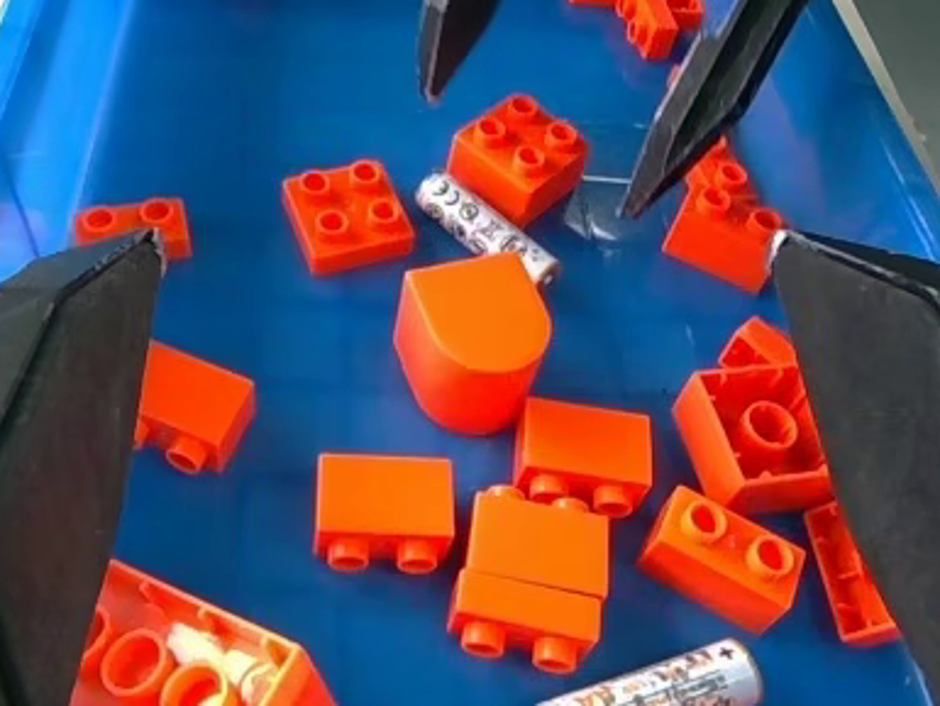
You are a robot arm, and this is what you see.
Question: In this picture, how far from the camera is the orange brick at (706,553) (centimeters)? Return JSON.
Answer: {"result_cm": 20.0}

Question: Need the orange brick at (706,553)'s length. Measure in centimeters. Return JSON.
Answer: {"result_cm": 3.0}

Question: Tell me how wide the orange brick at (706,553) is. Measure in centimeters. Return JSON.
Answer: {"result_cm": 2.0}

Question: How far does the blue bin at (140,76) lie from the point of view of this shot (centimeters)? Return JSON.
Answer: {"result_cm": 30.5}

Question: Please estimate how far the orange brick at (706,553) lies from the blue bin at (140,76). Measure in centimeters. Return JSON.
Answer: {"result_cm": 21.3}

